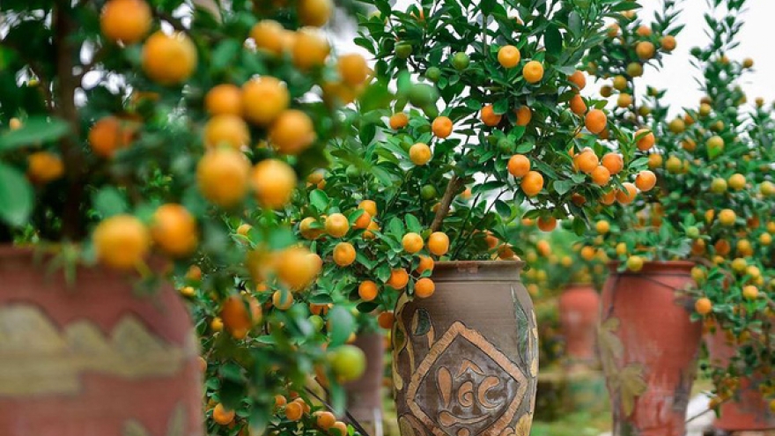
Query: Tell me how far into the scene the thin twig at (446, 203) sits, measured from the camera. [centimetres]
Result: Around 262.5 cm
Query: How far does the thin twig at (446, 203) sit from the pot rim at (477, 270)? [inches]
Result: Around 6.2 in
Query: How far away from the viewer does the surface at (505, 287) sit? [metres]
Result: Around 2.588 m
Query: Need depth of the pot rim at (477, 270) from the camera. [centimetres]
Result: Around 258.3 cm
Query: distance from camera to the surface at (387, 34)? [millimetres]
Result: Around 2621 mm
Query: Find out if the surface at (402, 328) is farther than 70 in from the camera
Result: Yes
